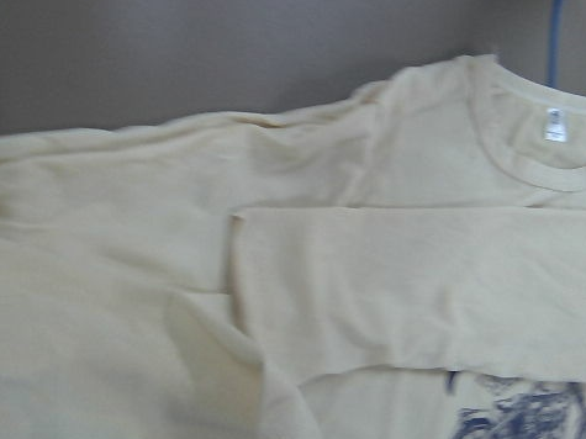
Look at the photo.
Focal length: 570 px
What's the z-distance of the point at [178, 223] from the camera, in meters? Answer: ~0.305 m
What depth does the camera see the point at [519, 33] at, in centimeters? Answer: ~45.6 cm
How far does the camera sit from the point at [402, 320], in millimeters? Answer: ~360 mm
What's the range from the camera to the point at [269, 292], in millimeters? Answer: ~323 mm
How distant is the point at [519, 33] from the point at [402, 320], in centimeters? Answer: ~25.7 cm
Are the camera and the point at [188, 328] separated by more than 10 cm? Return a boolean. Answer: True
